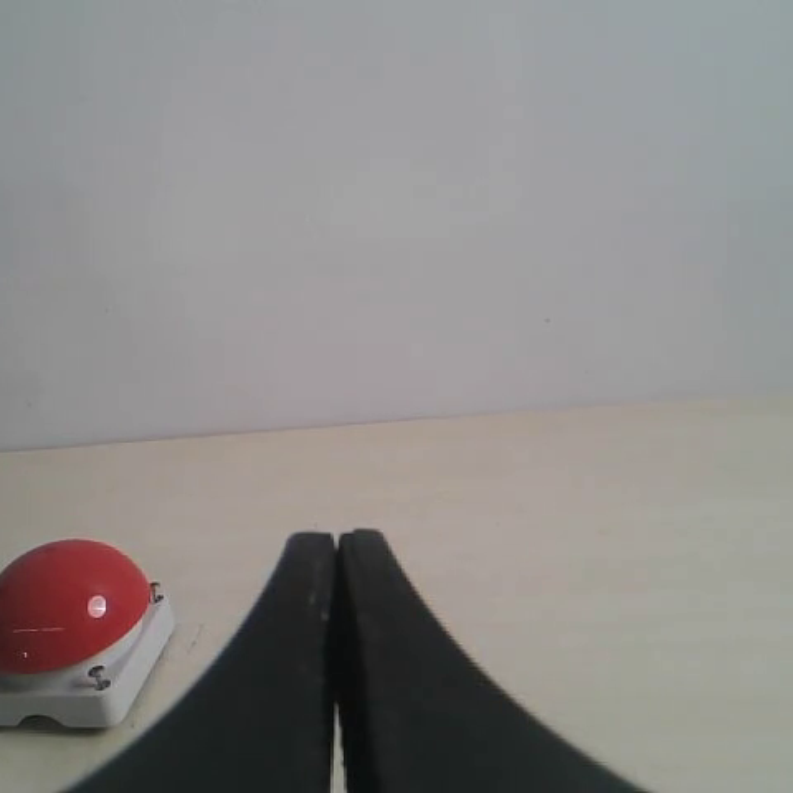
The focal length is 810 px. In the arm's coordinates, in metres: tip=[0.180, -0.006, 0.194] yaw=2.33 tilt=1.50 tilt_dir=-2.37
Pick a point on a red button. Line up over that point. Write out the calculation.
Red button: pixel (68, 598)
Going straight down, the gripper lands: below the picture
Gap right in the picture ≈ -0.152 m
Gap up in the picture ≈ 0.230 m
Picture right, in the arm's axes = (cos(yaw), sin(yaw)) = (cos(2.33), sin(2.33)) = (-0.688, 0.725)
Picture up, in the arm's axes = (-sin(yaw), cos(yaw)) = (-0.725, -0.688)
Move = gap right × picture right + gap up × picture up = -0.152 × (-0.688, 0.725) + 0.230 × (-0.725, -0.688) = (-0.062, -0.268) m
Goal = tip + move = (0.180, -0.006) + (-0.062, -0.268) = (0.118, -0.274) m
Length of the move = √((-0.062)² + (-0.268)²) = 0.275 m
Lined up to begin with (within 0.02 m)? 0.275 ≥ 0.02, so no
